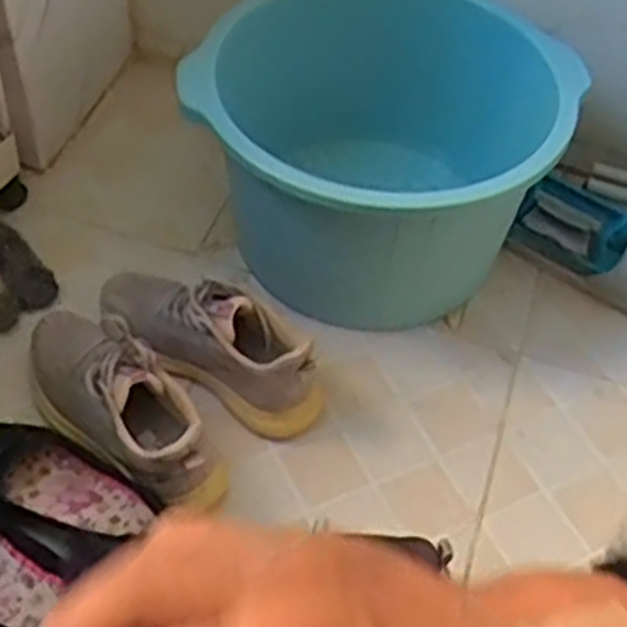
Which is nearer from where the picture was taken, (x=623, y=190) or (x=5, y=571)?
(x=5, y=571)

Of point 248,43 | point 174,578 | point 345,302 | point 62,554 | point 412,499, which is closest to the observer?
point 174,578

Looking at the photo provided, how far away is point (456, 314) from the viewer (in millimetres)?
1012

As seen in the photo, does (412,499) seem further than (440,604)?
Yes

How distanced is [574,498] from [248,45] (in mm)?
627

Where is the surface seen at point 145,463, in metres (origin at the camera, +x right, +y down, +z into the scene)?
(-0.140, 0.125, 0.797)

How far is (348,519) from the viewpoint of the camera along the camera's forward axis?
0.844 m

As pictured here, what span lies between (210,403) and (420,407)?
0.672ft

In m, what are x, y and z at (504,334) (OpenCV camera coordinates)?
(0.202, 0.022, 0.998)

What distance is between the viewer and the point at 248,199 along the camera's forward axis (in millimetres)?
908

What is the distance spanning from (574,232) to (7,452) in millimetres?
621

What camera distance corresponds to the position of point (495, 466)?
2.999 feet

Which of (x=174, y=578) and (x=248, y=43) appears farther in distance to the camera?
(x=248, y=43)

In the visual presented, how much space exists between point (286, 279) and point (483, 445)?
26.2 cm

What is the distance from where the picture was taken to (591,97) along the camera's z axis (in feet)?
3.666

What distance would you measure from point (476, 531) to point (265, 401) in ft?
0.726

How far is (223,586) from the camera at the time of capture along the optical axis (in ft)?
0.912

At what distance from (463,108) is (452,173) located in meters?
0.096

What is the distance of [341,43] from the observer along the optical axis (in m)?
1.052

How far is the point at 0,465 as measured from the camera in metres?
0.846

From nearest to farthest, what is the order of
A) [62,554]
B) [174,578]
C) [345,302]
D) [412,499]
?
1. [174,578]
2. [62,554]
3. [412,499]
4. [345,302]

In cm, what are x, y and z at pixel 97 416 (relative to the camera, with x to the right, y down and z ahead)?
(-18.7, 8.8, 82.3)

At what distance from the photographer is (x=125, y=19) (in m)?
1.176
